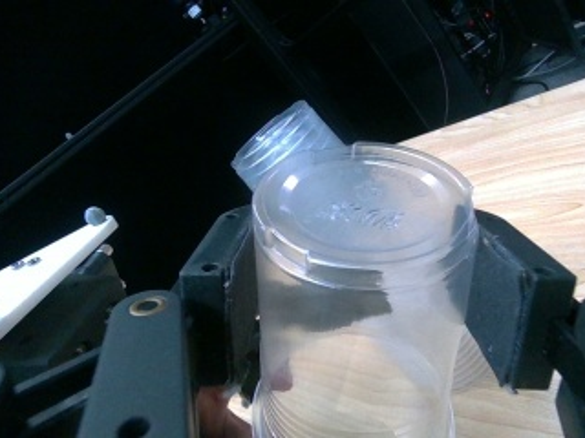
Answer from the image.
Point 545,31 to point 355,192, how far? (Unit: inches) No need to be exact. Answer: around 76in
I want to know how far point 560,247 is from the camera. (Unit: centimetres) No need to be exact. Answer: around 25cm
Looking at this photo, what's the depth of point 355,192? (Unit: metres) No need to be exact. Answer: around 0.09m
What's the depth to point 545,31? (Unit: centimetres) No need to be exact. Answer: around 155cm
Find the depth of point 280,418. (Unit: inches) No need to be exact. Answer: around 4in
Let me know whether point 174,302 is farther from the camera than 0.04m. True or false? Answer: true
